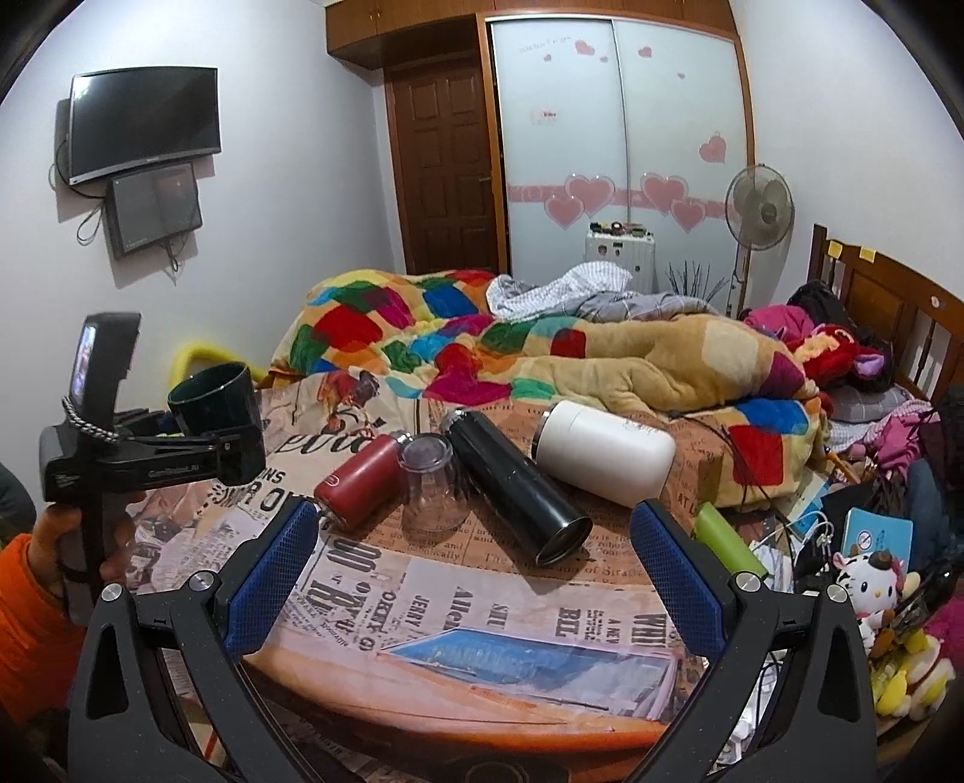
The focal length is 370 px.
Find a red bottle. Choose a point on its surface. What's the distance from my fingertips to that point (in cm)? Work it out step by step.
Where the fingertips would meet: pixel (472, 501), depth: about 12.9 cm
Red bottle: pixel (366, 479), depth: about 36.9 cm
Forward = object depth - fingertip depth = 36.9 - 12.9 = 24.0 cm
Right of the fingertips: about -10.8 cm
Down from the fingertips: about 4.7 cm
Distance = sqrt(forward^2 + right^2 + down^2) = sqrt(24.0^2 + (-10.8)^2 + 4.7^2) = 26.7 cm
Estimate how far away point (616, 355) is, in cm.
73.9
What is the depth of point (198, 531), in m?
0.417
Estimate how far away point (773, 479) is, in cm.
46.6
